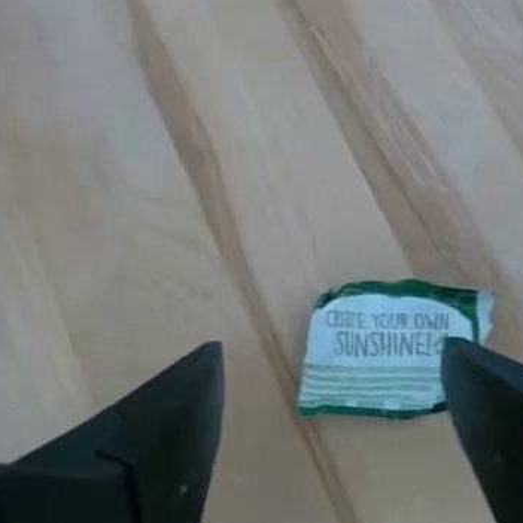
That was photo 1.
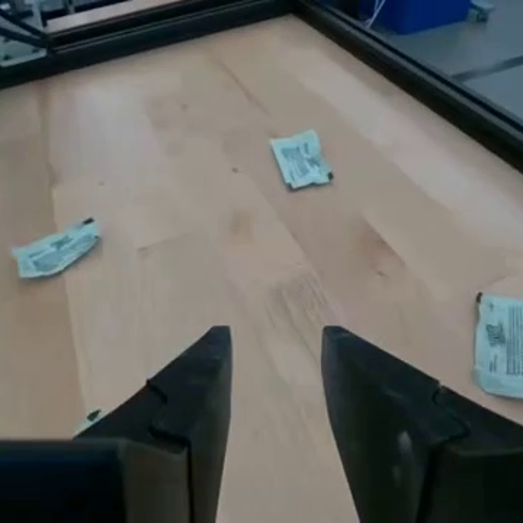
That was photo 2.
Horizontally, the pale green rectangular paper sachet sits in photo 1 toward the right.
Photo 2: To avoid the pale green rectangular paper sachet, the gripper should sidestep left.
